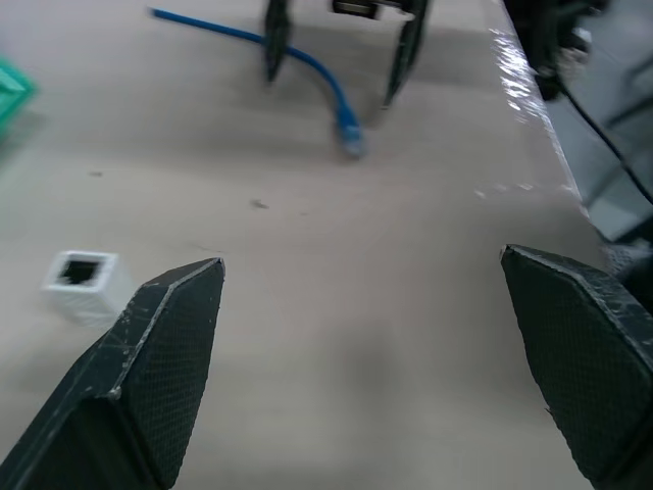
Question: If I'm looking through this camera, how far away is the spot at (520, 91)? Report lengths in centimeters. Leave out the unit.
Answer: 25.7

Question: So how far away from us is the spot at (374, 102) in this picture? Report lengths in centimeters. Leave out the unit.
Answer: 23.7

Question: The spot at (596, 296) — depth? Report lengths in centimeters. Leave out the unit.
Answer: 6.8

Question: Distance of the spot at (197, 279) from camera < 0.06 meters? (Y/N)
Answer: N

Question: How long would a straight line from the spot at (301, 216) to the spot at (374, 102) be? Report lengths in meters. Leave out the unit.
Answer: 0.096

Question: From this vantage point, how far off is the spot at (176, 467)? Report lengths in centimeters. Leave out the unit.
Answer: 6.9

